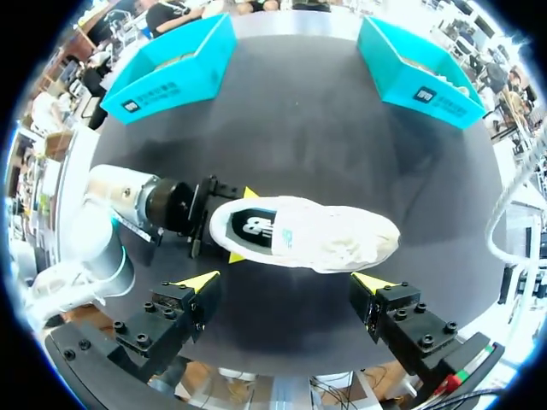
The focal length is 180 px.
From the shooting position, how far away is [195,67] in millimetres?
248

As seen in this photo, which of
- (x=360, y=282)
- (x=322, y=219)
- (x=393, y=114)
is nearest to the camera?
(x=360, y=282)

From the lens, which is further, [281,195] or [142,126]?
[142,126]

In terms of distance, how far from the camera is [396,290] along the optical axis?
2.63 inches

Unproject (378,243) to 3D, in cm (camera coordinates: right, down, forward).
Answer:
(13.3, 4.7, 23.2)

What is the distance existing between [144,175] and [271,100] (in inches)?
11.85

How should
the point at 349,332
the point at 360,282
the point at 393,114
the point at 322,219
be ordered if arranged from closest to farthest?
the point at 360,282
the point at 322,219
the point at 349,332
the point at 393,114

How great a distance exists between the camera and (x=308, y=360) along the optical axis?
27.3 centimetres

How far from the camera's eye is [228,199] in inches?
10.98

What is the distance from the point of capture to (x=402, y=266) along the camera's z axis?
293 mm

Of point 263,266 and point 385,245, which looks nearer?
point 385,245

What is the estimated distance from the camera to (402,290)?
6.6 cm

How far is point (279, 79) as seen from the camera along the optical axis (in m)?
0.356

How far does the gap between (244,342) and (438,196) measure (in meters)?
0.532

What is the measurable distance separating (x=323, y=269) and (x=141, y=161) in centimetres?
48.2

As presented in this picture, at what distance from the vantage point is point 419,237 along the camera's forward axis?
0.979 feet

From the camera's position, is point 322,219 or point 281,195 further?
point 281,195

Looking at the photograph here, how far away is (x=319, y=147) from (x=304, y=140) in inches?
1.23

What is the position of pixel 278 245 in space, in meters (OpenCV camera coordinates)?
(-0.010, 0.045, 0.223)

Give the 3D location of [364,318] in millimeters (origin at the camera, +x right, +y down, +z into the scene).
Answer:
(42, 58, 77)

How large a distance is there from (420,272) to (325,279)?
0.724 feet

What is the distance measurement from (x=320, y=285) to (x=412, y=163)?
32.4 centimetres

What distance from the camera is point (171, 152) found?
1.113ft
